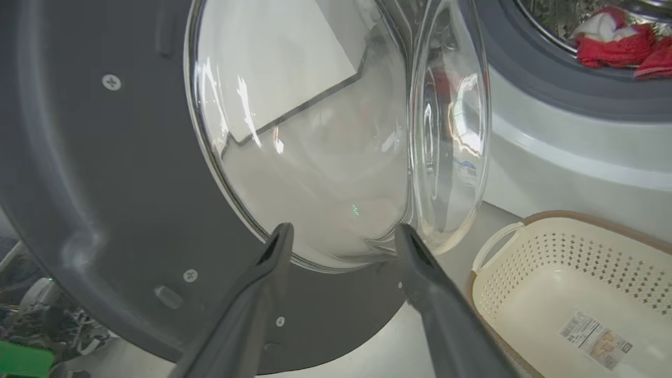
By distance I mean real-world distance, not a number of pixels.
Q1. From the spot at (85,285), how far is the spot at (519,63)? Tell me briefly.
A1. Roughly 19.3 inches in a straight line.

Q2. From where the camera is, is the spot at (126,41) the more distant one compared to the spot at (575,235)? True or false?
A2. false

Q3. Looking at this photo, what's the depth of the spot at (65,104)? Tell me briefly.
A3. 4.6 inches.

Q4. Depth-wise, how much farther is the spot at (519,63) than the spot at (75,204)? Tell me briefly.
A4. Roughly 8.6 inches farther from the camera.

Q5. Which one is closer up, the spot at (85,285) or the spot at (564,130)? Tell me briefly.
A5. the spot at (85,285)

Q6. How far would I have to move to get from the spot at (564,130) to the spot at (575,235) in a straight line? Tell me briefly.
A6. ~6.4 inches

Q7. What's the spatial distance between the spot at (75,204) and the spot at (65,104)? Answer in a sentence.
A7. They're about 1.9 inches apart.

